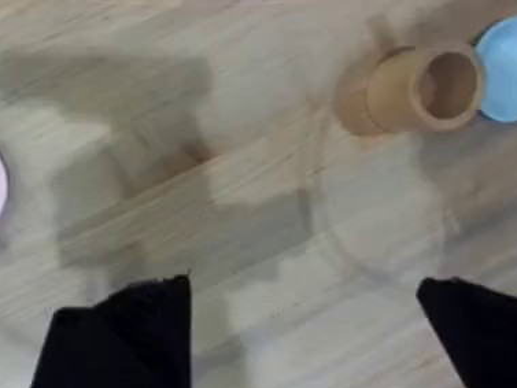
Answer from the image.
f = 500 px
I'd like to know the width of the tan cylindrical container seen at <438, 95>. (Unit: inches)
Roughly 2.0 inches.
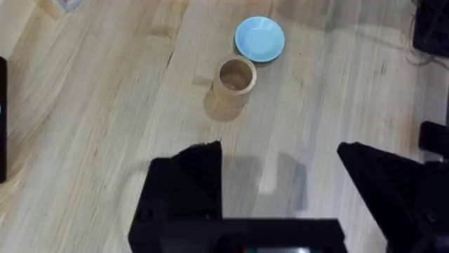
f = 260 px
I'd like to know the width of the light-blue dish. (Unit: inches)
Roughly 3.1 inches.
